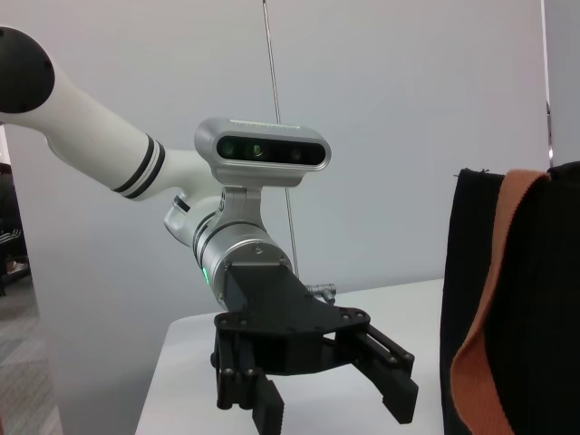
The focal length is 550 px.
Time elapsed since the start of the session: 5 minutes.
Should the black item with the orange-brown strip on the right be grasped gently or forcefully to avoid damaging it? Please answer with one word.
Gently
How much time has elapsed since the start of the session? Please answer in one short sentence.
Five (5) minutes have elapsed since the start of the session.
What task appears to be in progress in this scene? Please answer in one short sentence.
A robotic arm appears to be positioned with its gripper open near some dark fabric, possibly in preparation for handling it.
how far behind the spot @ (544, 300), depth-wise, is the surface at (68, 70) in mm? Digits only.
492
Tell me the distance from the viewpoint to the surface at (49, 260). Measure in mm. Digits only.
828
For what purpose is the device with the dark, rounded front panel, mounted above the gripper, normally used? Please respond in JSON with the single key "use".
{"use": "capturing images of the scene for the robot"}
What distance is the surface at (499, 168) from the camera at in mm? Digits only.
868
